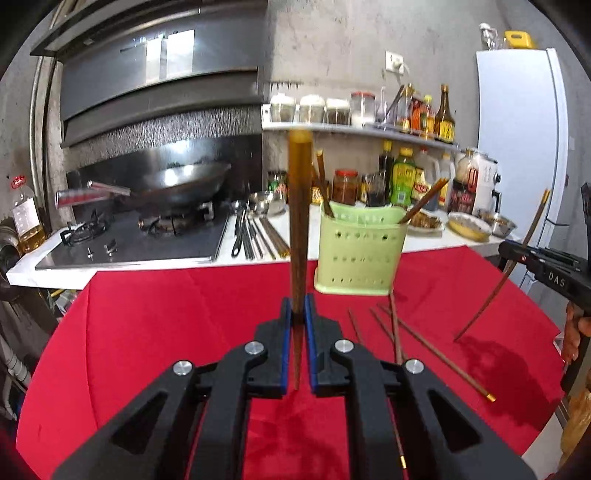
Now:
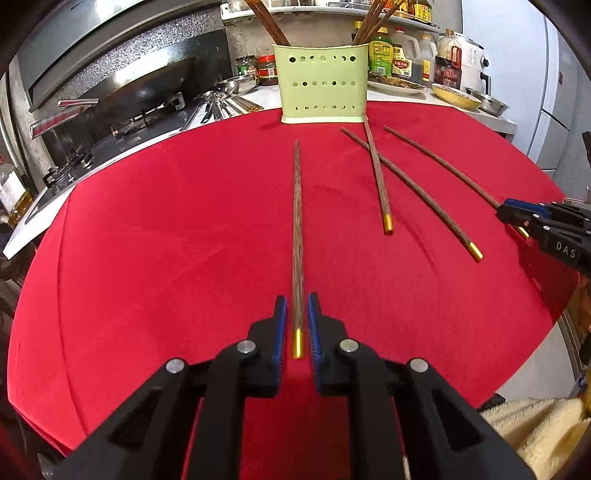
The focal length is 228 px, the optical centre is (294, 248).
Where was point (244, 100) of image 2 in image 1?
[274, 233]
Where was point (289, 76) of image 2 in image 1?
[332, 250]
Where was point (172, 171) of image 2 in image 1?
[210, 331]
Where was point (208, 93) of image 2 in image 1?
[236, 204]
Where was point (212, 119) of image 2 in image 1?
[243, 252]
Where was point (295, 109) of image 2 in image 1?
[331, 281]
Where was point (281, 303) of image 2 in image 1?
out of view
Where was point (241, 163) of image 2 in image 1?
hidden
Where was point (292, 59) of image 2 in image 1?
[337, 234]
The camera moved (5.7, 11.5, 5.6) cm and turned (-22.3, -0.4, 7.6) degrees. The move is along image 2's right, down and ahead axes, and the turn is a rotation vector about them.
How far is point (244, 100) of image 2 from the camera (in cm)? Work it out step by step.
Match in image 1: (274, 233)
Lens distortion: too large to triangulate
Depth ≈ 49.0 cm
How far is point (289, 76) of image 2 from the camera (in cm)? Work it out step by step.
Match in image 1: (332, 250)
Lens distortion: too large to triangulate
Depth ≈ 26.4 cm
